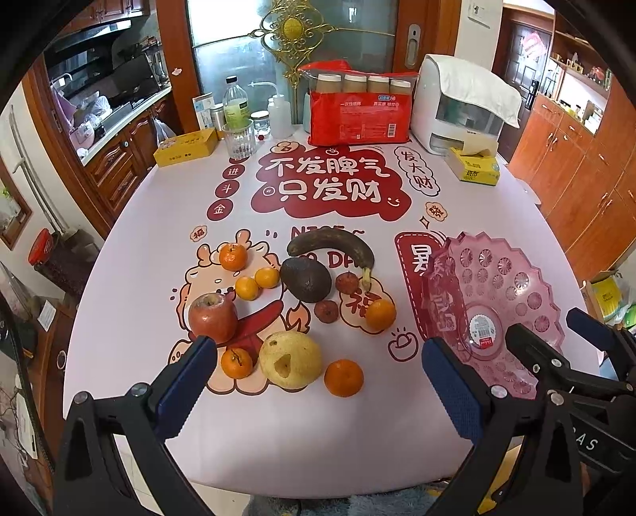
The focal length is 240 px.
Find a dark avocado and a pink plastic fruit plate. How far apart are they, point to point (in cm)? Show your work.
Dark avocado: pixel (305, 276), depth ≈ 30.9 cm
Pink plastic fruit plate: pixel (480, 285), depth ≈ 33.4 cm
Difference across the image ≈ 28.1 cm
Depth difference = 33.4 - 30.9 = 2.5 cm
Distance = sqrt(difference across the image^2 + depth difference^2) = sqrt(28.1^2 + 2.5^2) = 28.2 cm
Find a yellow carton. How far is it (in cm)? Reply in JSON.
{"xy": [193, 145], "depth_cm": 54.6}
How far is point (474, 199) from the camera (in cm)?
47.7
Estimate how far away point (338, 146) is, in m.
0.584
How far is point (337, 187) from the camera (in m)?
0.480
